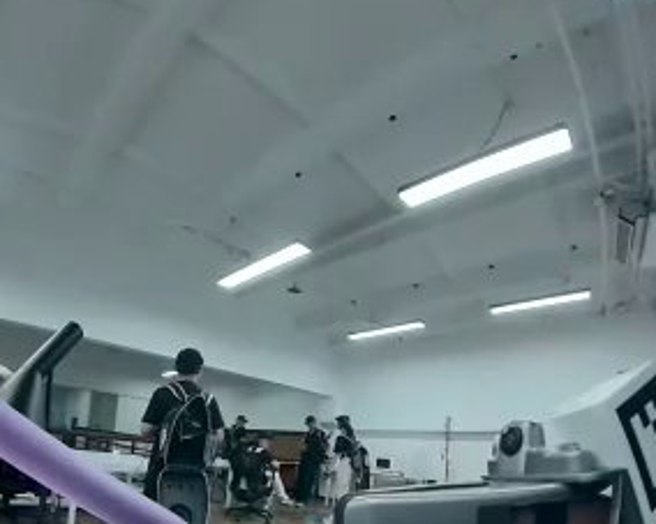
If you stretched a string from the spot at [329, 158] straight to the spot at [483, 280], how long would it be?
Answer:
approx. 2.91 m
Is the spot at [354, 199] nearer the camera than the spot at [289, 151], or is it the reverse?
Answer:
the spot at [289, 151]
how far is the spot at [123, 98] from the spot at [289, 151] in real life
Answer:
approx. 1.57 m
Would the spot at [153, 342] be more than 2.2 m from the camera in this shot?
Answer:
yes
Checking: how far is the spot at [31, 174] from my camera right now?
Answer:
approx. 3.13 m
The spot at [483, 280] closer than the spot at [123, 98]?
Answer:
no
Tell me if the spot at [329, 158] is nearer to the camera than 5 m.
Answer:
yes
